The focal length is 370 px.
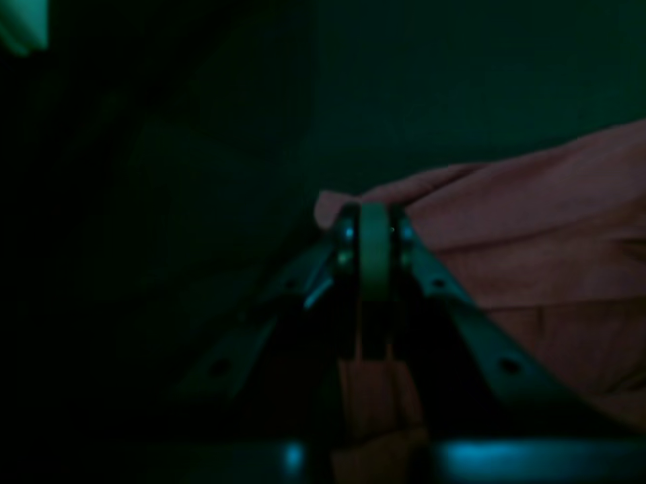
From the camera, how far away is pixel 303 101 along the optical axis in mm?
279

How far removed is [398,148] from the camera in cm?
28.2

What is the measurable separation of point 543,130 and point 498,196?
7.4cm

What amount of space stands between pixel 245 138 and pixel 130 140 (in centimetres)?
7.5

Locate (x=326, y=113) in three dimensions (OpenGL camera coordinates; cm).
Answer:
(0.3, 9.8, -28.0)

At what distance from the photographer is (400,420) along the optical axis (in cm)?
25.0

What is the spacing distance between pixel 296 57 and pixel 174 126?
10.2 centimetres

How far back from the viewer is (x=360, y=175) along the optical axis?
0.913 feet

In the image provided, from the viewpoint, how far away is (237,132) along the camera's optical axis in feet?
0.897

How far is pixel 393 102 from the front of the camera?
11.21 inches

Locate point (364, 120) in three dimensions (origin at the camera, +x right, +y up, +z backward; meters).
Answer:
(0.033, 0.094, -0.282)

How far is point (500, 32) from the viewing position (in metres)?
0.297

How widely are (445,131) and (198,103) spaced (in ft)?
0.611

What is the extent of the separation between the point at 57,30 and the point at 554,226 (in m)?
0.401

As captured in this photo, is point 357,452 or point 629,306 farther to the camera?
point 629,306

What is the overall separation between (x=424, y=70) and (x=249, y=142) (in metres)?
0.151

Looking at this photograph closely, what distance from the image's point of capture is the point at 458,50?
29.3 centimetres

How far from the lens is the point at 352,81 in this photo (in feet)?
0.928

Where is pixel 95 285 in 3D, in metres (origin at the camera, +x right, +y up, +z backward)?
(-0.148, -0.029, -0.259)
